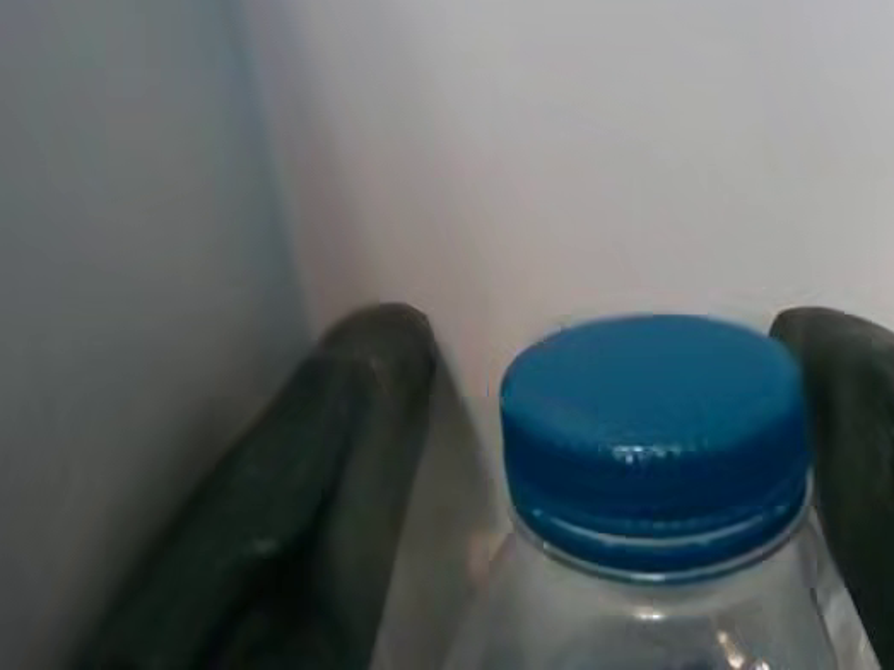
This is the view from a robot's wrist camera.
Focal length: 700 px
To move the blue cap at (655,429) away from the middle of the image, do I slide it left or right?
right
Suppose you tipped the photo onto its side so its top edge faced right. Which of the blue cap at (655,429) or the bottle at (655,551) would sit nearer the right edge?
the blue cap
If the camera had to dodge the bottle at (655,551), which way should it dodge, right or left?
left
